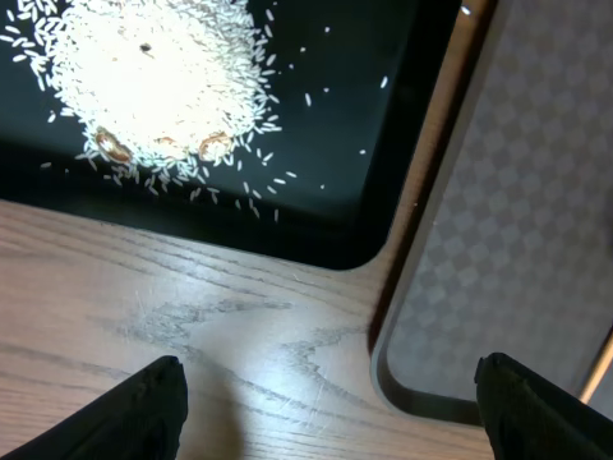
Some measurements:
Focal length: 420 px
- The spot at column 531, row 422 or the spot at column 19, row 159: which one is farther away from the camera? Reply in plain English.
- The spot at column 19, row 159, it's more distant.
- How far does the camera sit from the spot at column 187, row 174? Reply in plain English.
- Its depth is about 24.0 centimeters.
- the depth at the spot at column 496, row 61? Reply in plain English.
- 23.8 centimeters from the camera.
